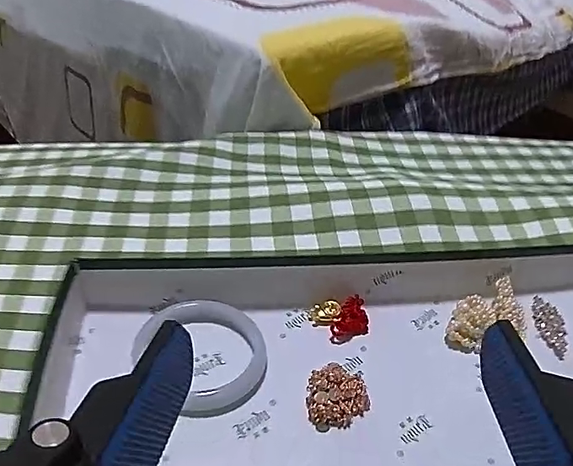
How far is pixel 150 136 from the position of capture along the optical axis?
64.4 centimetres

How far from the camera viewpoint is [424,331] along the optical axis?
0.934 feet

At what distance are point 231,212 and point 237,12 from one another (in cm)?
30.9

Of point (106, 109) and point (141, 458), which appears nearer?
point (141, 458)

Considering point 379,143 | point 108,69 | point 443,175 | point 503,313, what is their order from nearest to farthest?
1. point 503,313
2. point 443,175
3. point 379,143
4. point 108,69

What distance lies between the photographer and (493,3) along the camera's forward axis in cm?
95.5

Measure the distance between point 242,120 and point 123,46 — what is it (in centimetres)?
24.1

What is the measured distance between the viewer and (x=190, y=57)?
53.4 centimetres

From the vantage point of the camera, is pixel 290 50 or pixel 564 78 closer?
pixel 290 50

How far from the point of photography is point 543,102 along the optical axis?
1.134m

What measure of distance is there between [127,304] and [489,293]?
0.218 meters

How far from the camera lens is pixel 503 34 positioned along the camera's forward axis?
81.9 cm

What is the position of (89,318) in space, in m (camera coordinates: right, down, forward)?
(-0.113, 0.050, 0.281)

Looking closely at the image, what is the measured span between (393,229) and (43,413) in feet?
0.827

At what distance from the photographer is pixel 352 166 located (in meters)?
0.461

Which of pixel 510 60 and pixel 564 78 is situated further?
pixel 564 78

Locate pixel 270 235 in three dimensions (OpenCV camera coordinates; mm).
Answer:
(-11, 2, 353)

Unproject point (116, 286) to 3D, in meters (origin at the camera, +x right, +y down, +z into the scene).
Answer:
(-0.096, 0.031, 0.281)

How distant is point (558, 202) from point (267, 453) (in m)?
0.309

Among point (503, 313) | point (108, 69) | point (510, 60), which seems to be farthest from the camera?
point (510, 60)

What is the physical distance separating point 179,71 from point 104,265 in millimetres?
343

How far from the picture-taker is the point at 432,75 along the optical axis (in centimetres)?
66.3

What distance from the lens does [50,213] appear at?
0.355m
